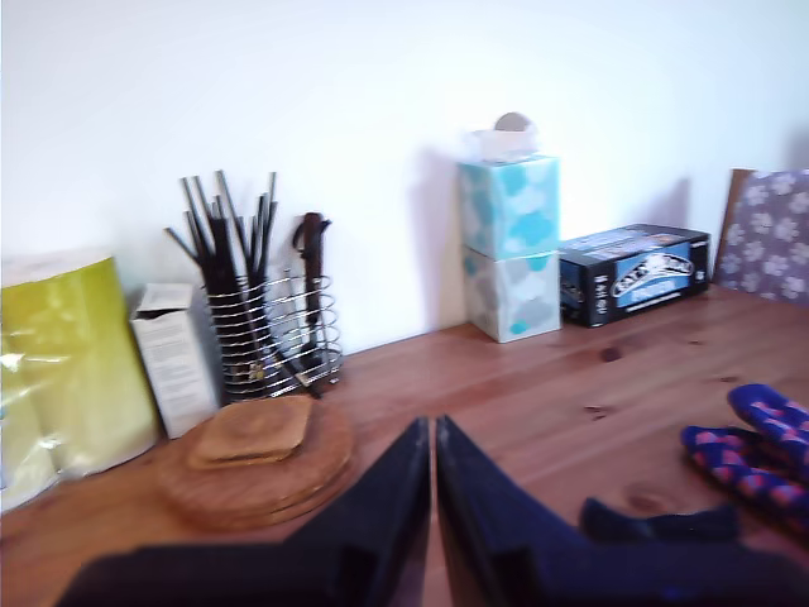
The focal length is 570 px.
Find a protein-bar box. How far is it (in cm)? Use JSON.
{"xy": [622, 272], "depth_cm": 80.7}
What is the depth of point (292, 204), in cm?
72.7
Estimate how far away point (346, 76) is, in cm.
71.4
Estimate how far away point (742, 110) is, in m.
1.026
